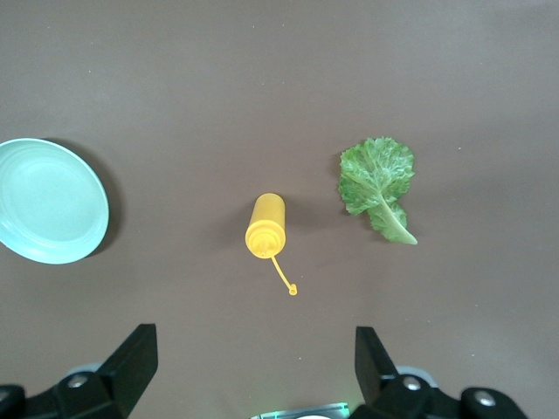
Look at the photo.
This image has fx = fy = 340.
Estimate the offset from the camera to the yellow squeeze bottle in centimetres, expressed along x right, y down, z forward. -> (-1.9, 3.1, 38.5)
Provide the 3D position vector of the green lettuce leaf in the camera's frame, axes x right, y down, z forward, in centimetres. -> (14.0, -6.5, 49.3)
